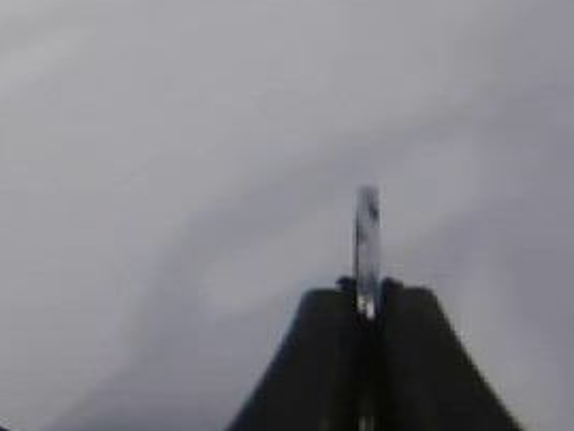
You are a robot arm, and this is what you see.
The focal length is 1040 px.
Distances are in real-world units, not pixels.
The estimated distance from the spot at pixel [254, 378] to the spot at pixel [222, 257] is 3.8 centimeters.
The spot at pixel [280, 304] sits 30.1 centimeters from the camera.
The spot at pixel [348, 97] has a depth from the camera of 32.1 centimeters.
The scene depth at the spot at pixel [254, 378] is 29.4 centimeters.
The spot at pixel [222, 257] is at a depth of 31.1 centimeters.
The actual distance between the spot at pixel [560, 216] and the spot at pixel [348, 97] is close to 7.5 centimeters.
